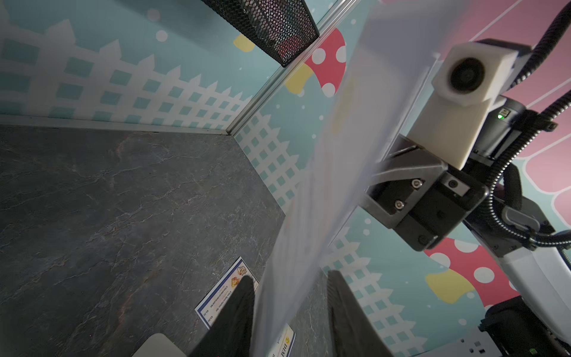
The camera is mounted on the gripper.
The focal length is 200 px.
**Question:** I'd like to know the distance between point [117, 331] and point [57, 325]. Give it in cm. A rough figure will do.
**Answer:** 6

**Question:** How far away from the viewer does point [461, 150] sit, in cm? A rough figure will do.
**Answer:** 16

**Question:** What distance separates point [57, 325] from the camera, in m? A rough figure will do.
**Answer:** 0.22

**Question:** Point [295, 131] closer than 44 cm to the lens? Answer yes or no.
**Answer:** No.

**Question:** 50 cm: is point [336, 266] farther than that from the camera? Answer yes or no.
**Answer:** Yes.

